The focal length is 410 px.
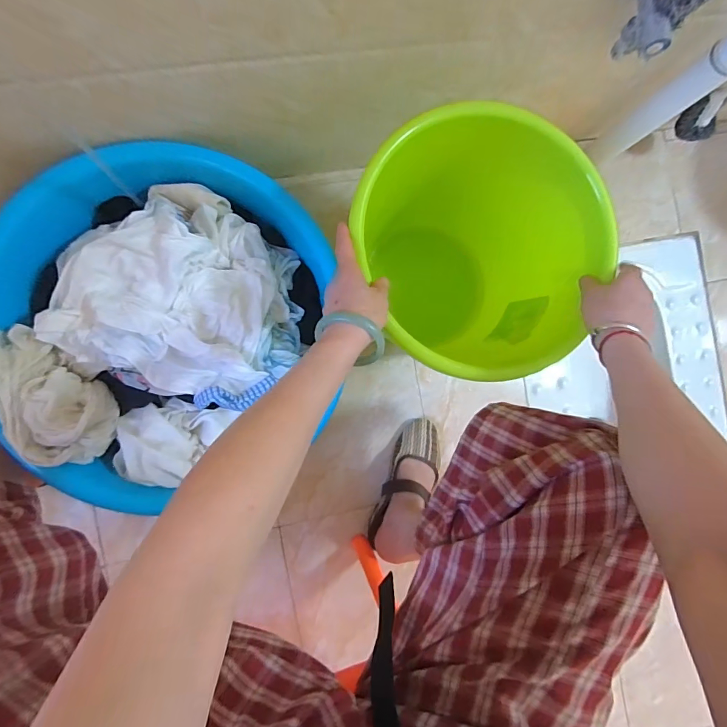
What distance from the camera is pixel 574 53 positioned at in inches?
21.16

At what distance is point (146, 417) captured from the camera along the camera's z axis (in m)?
0.584

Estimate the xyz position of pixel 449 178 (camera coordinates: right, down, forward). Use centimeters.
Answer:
(12.6, -27.2, 60.6)

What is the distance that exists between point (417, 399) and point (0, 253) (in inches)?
25.53

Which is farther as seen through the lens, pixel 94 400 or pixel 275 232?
pixel 275 232

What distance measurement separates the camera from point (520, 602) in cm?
37.7

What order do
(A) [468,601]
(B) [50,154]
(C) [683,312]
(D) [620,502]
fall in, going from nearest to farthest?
1. (D) [620,502]
2. (A) [468,601]
3. (B) [50,154]
4. (C) [683,312]

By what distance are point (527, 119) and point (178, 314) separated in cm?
49.9

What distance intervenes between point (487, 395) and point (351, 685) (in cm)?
51.7

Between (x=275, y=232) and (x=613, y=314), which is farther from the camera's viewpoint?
(x=275, y=232)

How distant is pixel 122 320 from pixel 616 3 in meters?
0.694

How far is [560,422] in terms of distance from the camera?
1.591 ft

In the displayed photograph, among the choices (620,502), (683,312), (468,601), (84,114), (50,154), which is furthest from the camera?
(683,312)

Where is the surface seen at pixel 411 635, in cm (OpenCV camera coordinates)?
(5.4, 30.6, 46.6)

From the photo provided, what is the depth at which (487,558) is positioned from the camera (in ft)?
1.370

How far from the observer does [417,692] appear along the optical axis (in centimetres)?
40.1

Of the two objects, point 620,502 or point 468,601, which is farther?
point 468,601

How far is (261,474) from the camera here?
262 millimetres

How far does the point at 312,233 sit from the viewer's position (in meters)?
0.607

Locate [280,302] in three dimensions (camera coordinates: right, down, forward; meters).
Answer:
(-0.124, -0.090, 0.612)

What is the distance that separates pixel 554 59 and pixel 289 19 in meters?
0.362

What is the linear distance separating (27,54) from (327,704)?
0.699 m

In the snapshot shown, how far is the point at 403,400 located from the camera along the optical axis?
0.769 metres
